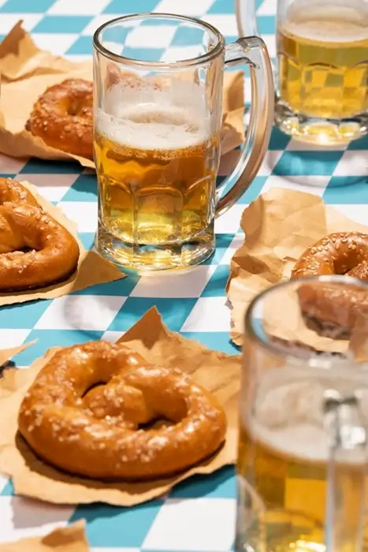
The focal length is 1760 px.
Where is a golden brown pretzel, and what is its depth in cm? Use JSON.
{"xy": [118, 415], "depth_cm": 92.2}
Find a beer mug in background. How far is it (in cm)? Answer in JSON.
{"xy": [169, 136], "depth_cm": 105.9}
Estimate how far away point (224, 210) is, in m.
1.127
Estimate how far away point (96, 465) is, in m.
0.892
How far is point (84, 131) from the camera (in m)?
1.210
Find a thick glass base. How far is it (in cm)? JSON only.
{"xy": [156, 251], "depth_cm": 109.4}
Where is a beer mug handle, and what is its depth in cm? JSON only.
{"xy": [257, 117], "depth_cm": 111.4}
